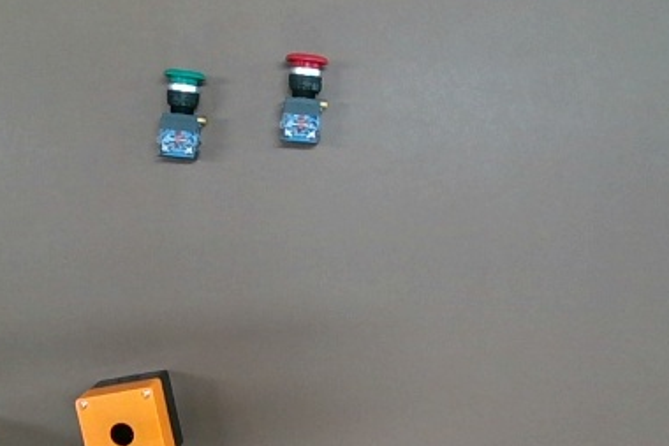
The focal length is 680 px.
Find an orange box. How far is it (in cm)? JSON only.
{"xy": [129, 418], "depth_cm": 61.1}
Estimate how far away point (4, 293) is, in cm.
66.3
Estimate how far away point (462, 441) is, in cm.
67.1
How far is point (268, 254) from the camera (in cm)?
65.2
